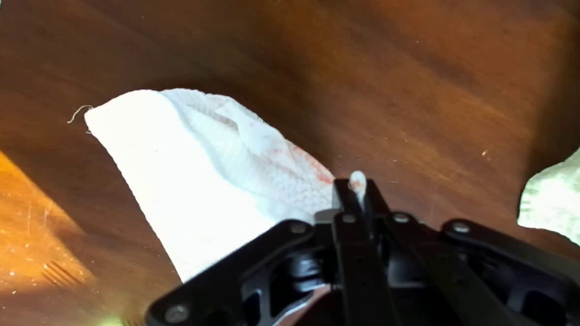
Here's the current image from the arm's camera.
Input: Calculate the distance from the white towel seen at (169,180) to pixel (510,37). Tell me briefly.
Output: Somewhere around 0.255 m.
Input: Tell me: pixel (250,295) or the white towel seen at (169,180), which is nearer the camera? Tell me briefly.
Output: Looks like pixel (250,295).
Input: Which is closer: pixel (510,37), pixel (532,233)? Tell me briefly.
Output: It looks like pixel (510,37) is nearer.
